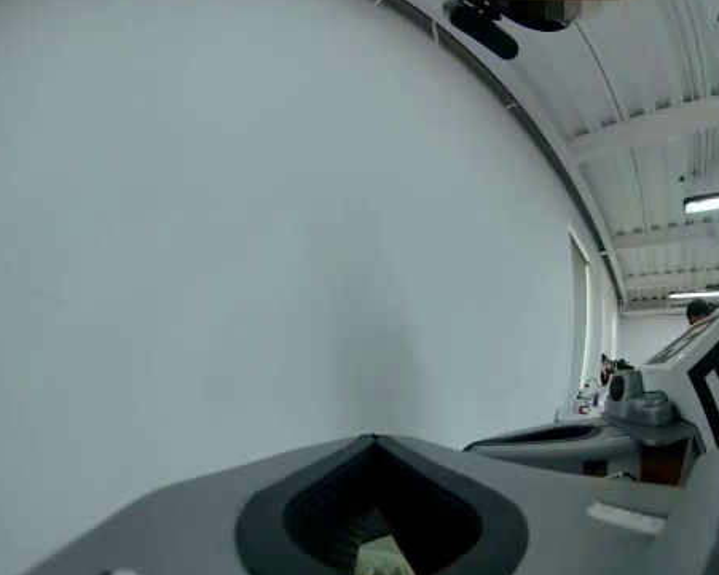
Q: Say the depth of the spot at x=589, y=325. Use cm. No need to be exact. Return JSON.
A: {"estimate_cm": 224}
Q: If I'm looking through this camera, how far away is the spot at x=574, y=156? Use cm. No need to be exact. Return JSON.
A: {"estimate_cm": 142}
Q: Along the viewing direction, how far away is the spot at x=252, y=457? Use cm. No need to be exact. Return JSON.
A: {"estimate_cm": 38}
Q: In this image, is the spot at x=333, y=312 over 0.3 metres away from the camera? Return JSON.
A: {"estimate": true}
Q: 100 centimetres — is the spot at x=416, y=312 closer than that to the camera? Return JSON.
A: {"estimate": true}
